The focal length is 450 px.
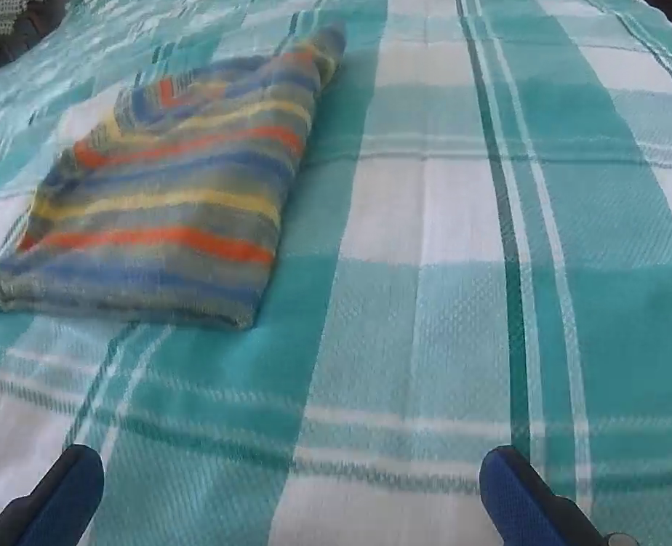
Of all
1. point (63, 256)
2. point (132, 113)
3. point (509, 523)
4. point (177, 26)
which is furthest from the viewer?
point (177, 26)

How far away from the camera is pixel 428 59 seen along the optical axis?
31.0cm

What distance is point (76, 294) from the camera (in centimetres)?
19.8

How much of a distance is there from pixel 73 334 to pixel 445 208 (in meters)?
0.188

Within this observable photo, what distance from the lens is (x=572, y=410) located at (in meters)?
0.132

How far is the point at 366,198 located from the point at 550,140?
115 millimetres

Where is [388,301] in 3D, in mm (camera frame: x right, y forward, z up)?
(20, 175, -11)

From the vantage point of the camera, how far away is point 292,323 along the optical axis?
0.578 feet

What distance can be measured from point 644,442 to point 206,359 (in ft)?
0.547

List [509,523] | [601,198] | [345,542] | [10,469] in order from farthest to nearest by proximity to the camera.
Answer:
1. [601,198]
2. [10,469]
3. [345,542]
4. [509,523]

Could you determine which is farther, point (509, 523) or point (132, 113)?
point (132, 113)

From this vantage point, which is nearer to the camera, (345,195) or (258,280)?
(258,280)

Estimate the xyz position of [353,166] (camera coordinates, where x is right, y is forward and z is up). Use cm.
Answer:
(1.0, 23.6, 5.7)

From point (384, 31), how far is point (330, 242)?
26.3 cm

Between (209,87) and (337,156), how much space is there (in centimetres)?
16.1

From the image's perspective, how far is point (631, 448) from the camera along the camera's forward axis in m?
0.117

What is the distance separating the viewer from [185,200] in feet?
0.694

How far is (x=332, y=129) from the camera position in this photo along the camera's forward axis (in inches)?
10.40

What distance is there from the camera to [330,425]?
144 mm

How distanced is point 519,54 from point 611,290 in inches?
9.02

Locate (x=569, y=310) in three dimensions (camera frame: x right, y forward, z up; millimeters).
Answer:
(91, 157, -12)

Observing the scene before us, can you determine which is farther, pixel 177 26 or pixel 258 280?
pixel 177 26

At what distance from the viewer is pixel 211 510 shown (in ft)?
0.412
